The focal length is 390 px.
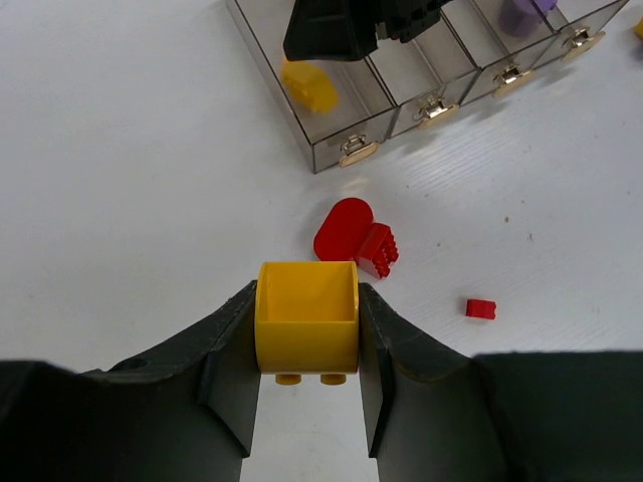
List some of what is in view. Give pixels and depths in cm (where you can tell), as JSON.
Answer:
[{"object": "purple lego", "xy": [522, 12]}, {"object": "yellow lego", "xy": [306, 316], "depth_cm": 12.9}]

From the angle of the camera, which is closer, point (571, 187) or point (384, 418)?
point (384, 418)

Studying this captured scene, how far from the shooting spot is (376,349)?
0.083m

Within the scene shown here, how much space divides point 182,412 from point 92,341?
13.72 inches

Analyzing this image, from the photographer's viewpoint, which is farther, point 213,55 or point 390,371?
point 213,55

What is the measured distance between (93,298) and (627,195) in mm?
514

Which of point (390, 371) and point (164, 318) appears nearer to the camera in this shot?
point (390, 371)

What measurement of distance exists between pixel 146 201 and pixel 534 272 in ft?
1.222

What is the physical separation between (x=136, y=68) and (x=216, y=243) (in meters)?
0.206

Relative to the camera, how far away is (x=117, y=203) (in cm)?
37.5

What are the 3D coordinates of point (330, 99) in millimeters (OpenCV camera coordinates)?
(5, -140, 374)

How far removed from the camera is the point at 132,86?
398 mm

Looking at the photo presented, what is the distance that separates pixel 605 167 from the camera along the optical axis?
1.250 ft

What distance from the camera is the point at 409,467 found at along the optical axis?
6.5cm

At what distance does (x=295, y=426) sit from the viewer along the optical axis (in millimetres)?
337

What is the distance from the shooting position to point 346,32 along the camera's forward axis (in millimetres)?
234

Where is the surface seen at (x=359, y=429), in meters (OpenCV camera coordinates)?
(0.030, 0.157, 0.337)

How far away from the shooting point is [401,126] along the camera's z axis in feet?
1.199
